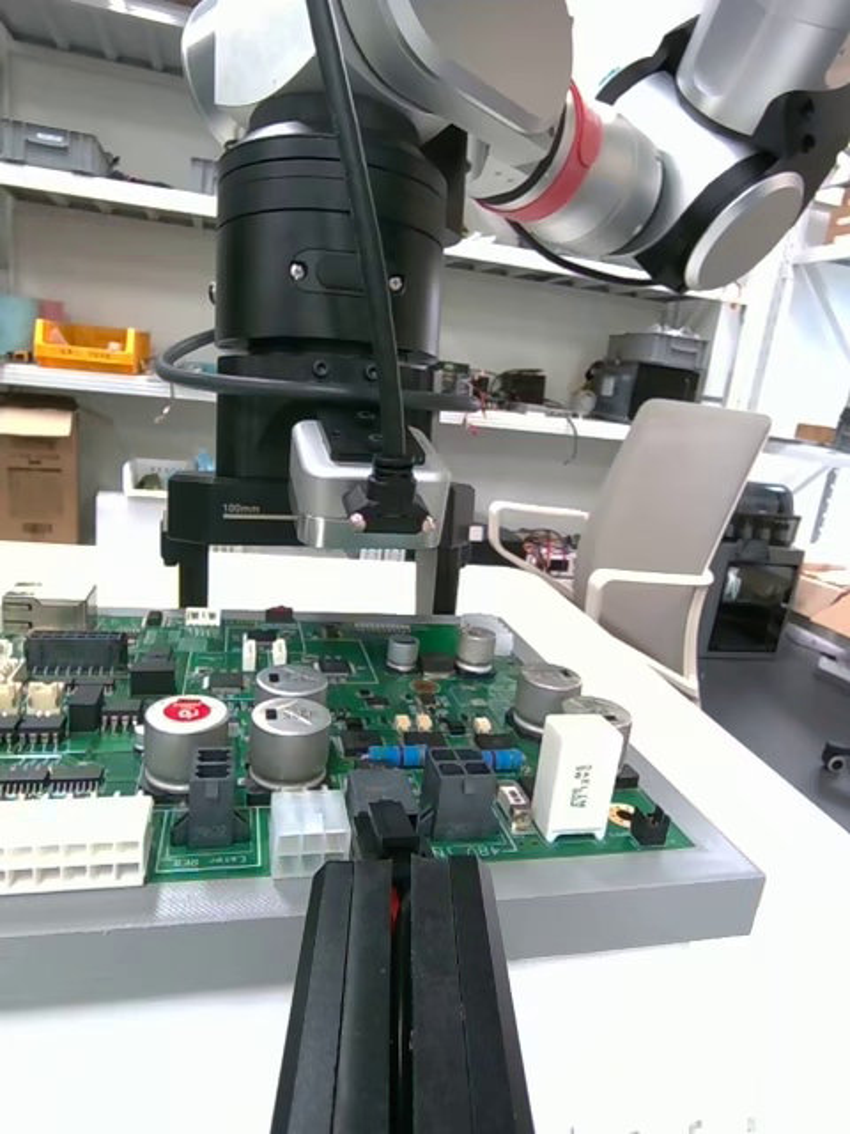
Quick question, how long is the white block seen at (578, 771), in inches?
It measures roughly 1.1 in.

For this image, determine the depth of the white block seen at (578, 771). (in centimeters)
Roughly 15.6 cm from the viewpoint.

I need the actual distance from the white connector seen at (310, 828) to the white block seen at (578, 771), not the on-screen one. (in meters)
It's about 0.060 m.

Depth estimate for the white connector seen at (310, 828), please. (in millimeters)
That's 139 mm.

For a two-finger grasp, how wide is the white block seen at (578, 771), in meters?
About 0.017 m across.

